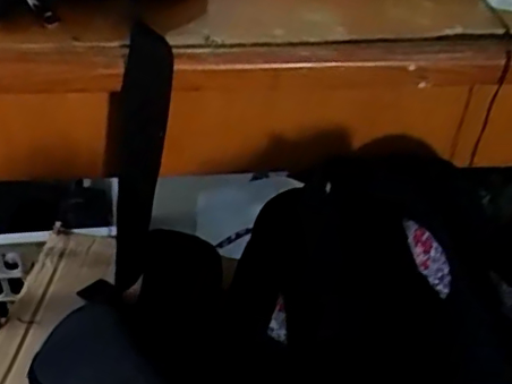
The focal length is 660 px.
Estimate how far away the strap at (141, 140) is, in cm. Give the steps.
Edges: (153, 28), (120, 293)
True size ≈ 21.6 cm
Apparent size = √((153 − 120)² + (293 − 28)²) = 267 px
Depth = focal length × true size ÷ apparent size = 660 × 21.6 ÷ 267 = 53.4 cm
